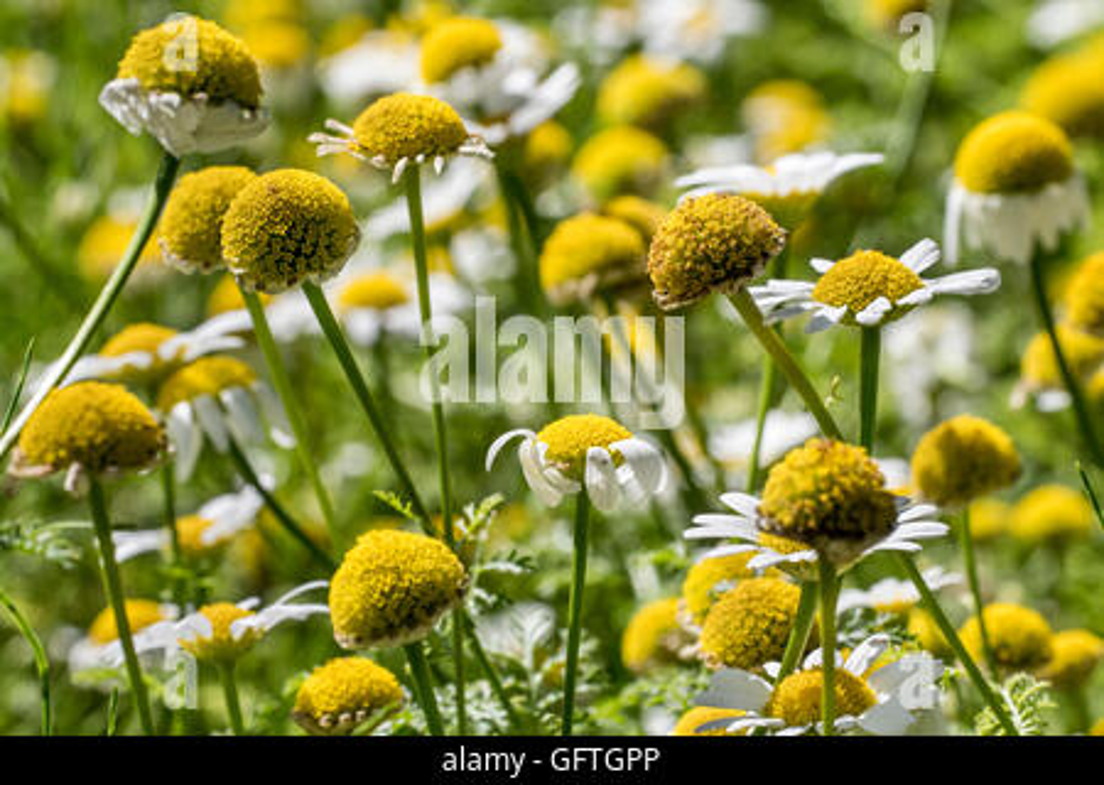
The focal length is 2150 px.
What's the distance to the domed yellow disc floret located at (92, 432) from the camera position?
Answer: It's about 0.211 m away.
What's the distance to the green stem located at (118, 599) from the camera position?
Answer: It's about 0.212 m away.
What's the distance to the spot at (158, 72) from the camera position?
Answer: It's about 0.213 m away.
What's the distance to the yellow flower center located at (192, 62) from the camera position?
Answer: It's about 0.212 m away.
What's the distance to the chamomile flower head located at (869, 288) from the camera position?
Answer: It's about 0.200 m away.
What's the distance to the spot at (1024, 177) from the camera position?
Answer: It's about 0.267 m away.
